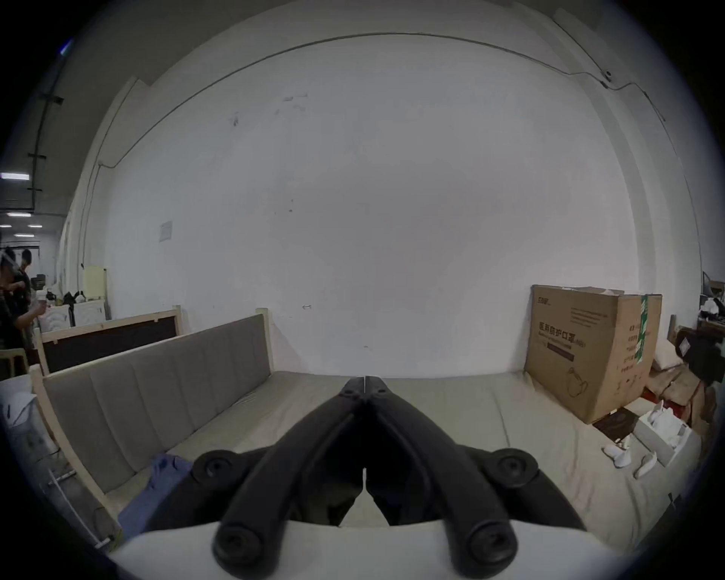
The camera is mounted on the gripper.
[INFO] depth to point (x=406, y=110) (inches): 38.2
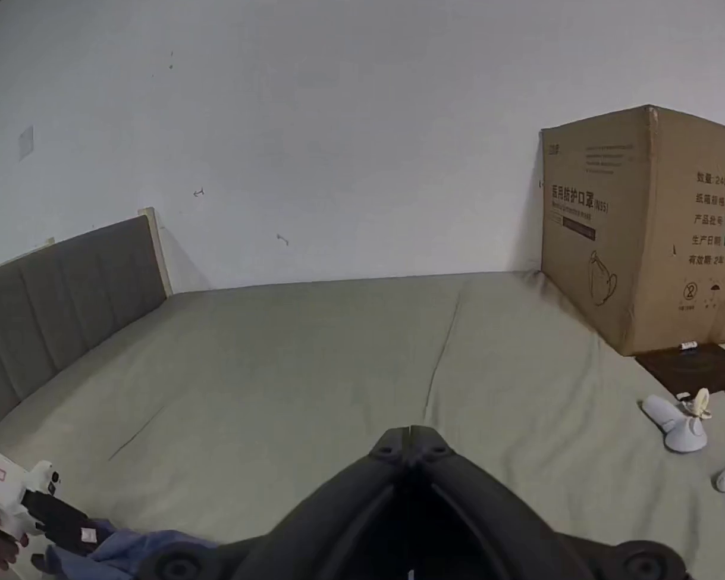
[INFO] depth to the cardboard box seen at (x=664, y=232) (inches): 17.5
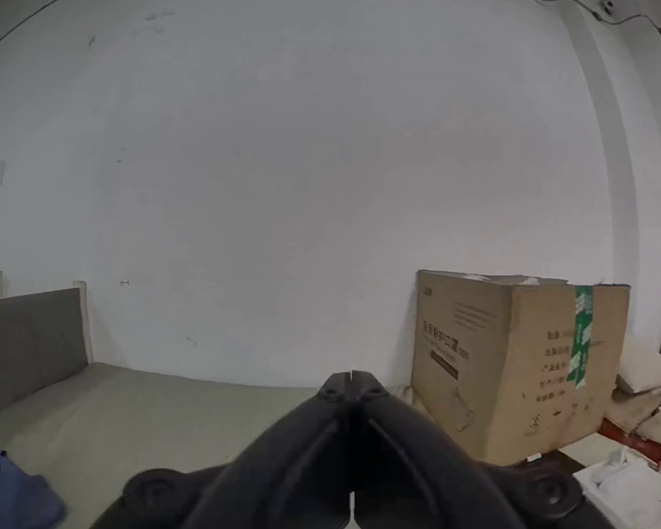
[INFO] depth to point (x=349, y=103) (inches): 42.3
